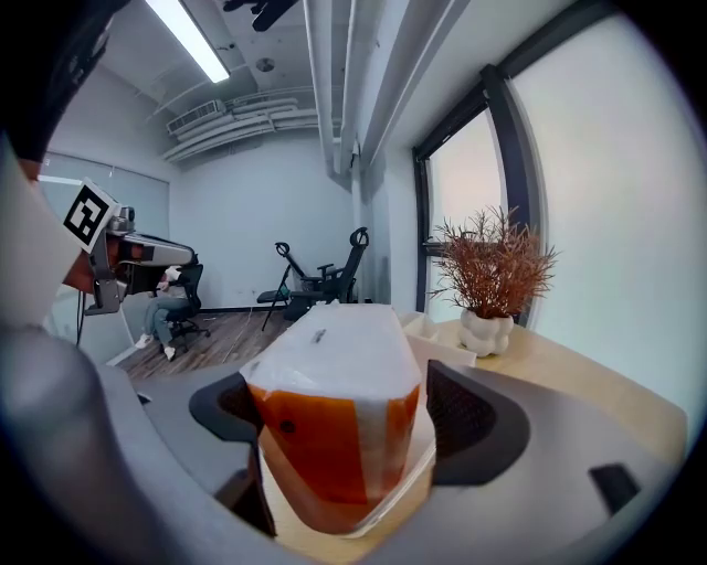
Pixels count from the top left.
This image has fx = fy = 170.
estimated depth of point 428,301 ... 4.8 feet.
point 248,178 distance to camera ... 6.8 feet.
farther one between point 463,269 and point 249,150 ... Point 249,150.
